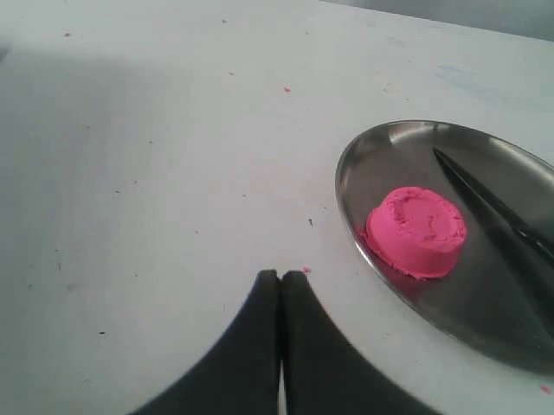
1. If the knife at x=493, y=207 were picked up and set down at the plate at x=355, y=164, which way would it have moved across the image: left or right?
left
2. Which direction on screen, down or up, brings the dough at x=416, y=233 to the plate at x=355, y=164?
up
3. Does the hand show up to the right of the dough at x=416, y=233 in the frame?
No
